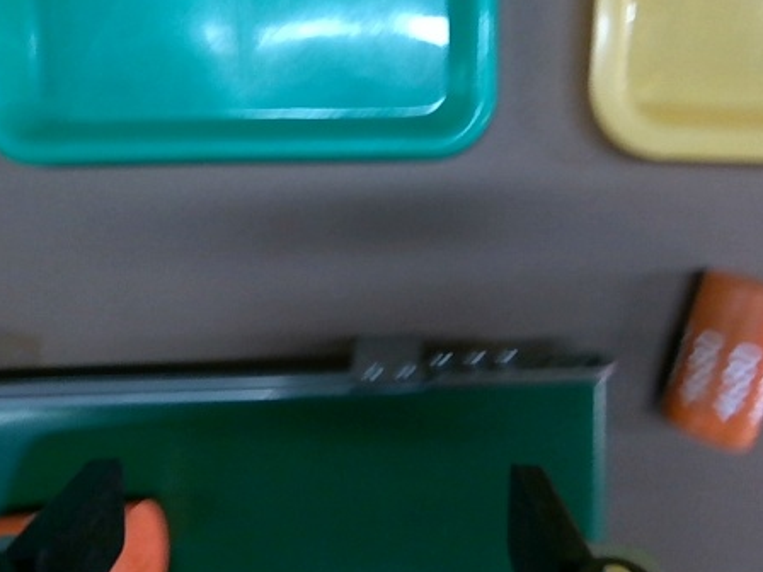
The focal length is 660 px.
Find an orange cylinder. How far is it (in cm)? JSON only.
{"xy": [745, 319], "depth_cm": 31.9}
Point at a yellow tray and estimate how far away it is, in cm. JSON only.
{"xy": [748, 43], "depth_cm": 32.1}
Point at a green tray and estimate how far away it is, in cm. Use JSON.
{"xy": [332, 38], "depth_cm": 32.8}
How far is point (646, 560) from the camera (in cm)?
37.0
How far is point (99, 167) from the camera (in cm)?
34.4
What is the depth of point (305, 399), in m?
0.288
